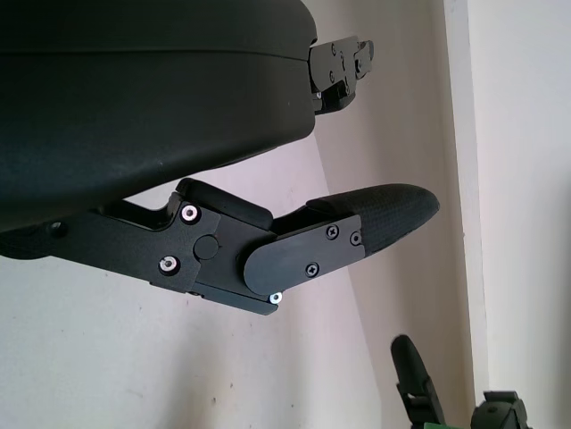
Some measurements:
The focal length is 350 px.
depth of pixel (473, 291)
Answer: 47.3 cm.
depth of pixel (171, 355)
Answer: 21.7 cm.
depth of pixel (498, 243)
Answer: 46.0 cm.
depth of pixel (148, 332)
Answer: 20.1 cm.
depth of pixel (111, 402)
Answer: 17.0 cm.
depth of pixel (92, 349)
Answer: 16.6 cm.
